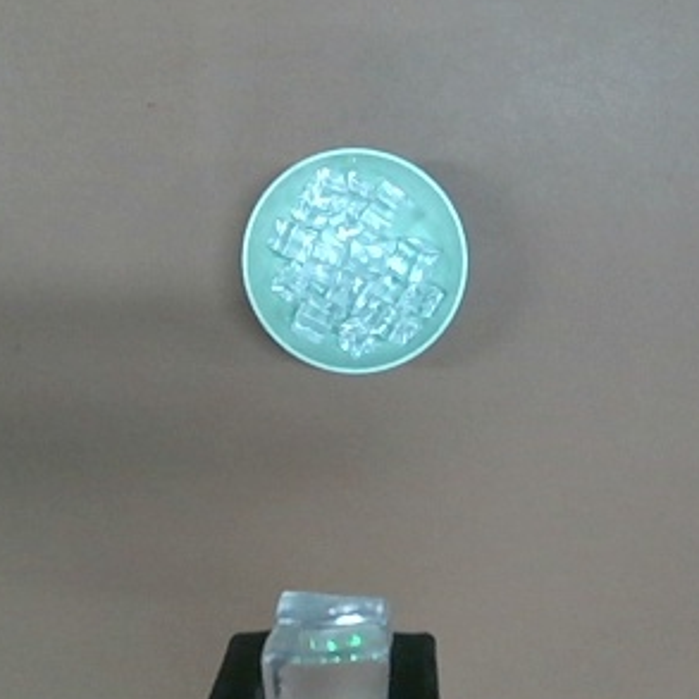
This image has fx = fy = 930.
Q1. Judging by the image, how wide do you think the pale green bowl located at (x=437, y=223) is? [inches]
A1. About 5 inches

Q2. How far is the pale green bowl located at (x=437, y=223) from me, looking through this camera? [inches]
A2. About 23 inches

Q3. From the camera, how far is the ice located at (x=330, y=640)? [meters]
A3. About 0.15 meters

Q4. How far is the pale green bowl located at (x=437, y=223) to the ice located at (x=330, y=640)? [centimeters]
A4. About 44 centimeters

